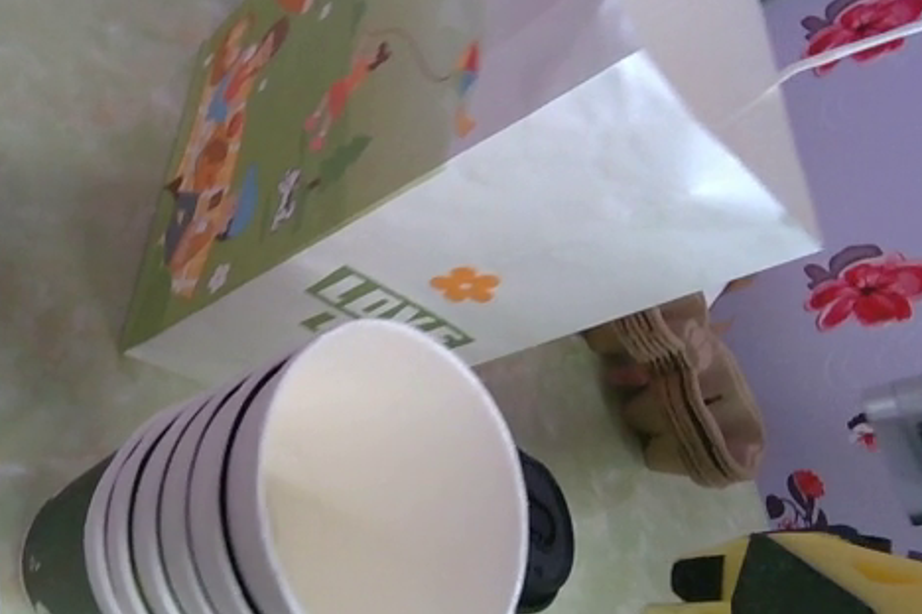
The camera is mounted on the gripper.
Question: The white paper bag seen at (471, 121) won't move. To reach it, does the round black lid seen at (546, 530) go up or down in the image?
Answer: up

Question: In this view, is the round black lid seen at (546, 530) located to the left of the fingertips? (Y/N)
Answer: N

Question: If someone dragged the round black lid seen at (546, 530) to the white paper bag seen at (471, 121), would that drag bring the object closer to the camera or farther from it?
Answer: closer

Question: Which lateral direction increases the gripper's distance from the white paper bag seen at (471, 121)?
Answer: left

